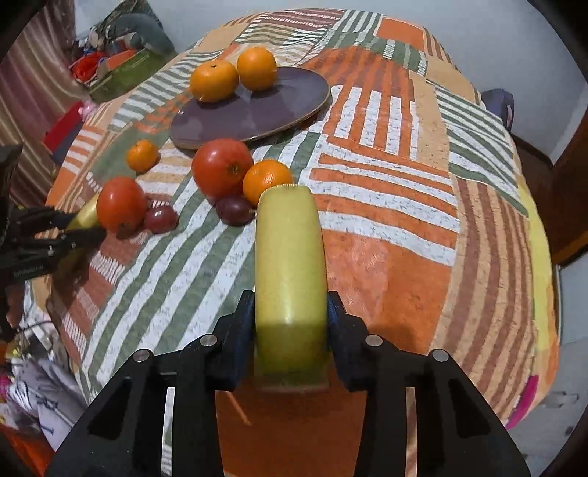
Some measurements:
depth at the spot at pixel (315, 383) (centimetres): 8.5
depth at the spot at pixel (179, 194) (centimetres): 17.6
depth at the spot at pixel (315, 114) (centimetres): 19.8
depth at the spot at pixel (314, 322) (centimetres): 9.1
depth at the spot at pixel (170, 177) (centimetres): 18.8
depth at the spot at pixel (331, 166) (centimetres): 16.5
